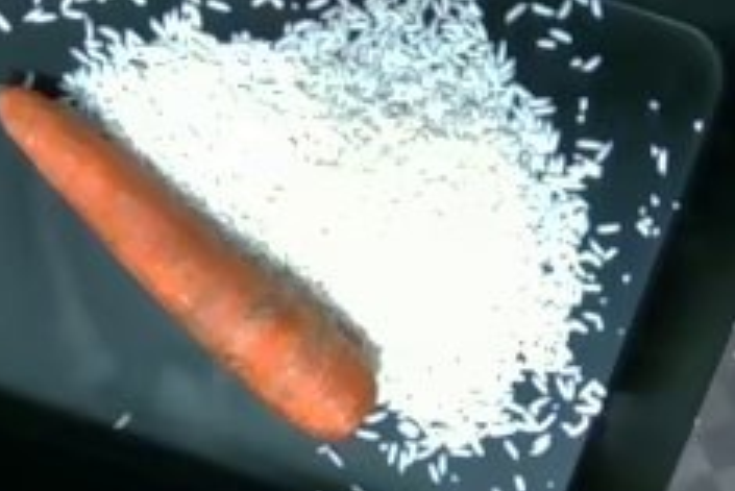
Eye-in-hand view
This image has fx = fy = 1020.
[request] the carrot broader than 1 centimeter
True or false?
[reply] True.
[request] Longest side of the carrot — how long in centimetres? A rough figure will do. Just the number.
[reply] 13
